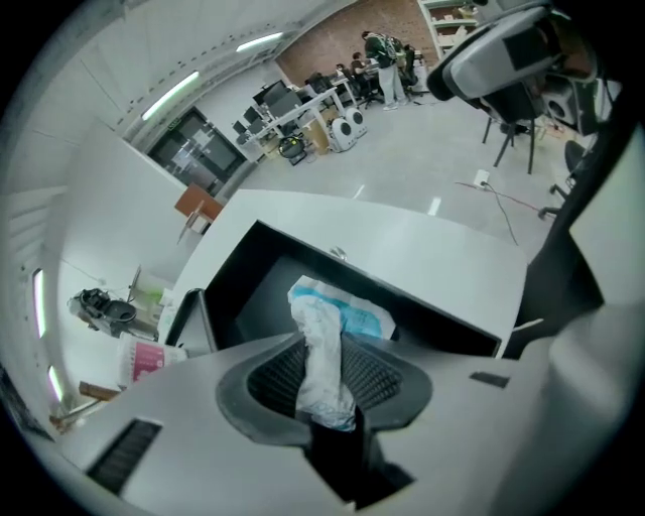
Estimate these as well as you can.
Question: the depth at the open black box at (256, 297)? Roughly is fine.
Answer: Estimated at 199 millimeters.

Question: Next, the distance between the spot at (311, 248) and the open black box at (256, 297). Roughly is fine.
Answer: I'd say 131 millimeters.

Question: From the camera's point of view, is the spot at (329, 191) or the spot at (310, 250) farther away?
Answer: The spot at (329, 191) is the farther one.

